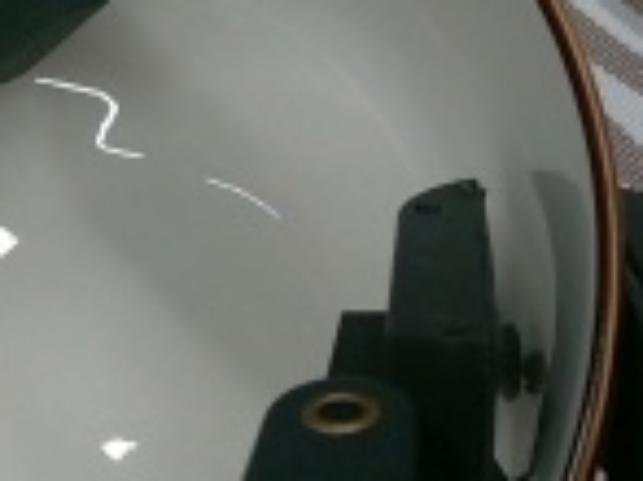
> Between point (194, 198) and point (597, 264), which is nearer the lens?
point (597, 264)
> Please tell me the depth of point (159, 417) as seen from the camera. [cm] Round it. Just the number.
14
> How far off is point (382, 41) from whoever took this picture? [cm] Round it. Just the number.
10
